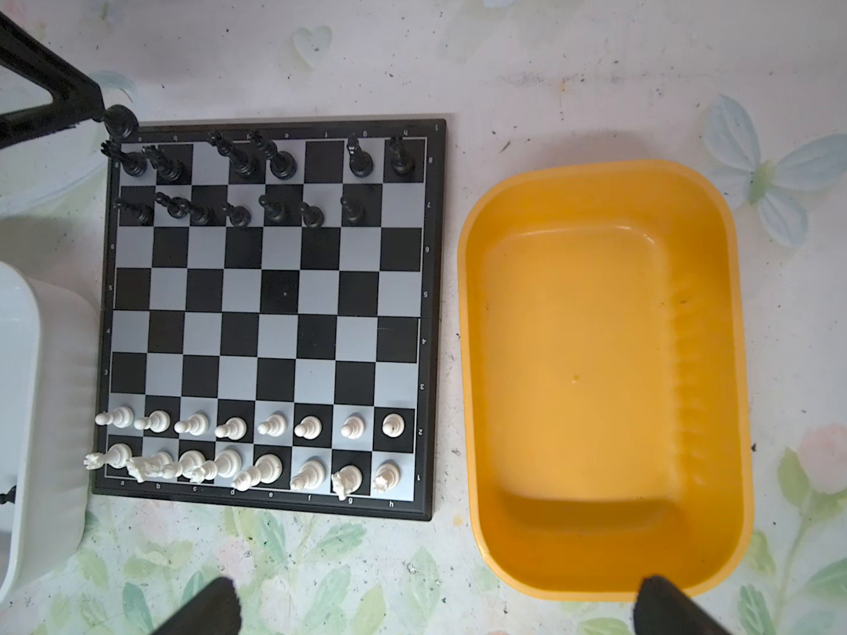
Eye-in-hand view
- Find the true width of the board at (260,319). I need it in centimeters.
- About 27.9 cm
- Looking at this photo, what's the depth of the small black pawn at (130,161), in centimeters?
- About 32.6 cm
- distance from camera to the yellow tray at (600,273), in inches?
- About 12.1 in
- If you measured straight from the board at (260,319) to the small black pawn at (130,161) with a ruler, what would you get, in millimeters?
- About 158 mm
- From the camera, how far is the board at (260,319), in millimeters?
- About 322 mm
